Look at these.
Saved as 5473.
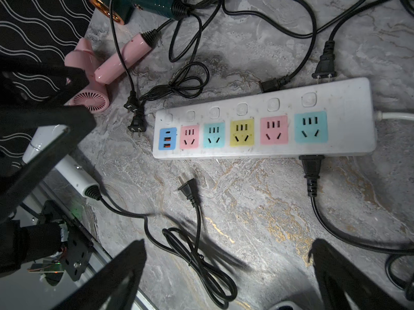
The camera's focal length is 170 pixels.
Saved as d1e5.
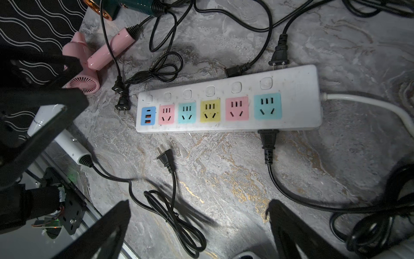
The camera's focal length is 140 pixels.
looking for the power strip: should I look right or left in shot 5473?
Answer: right
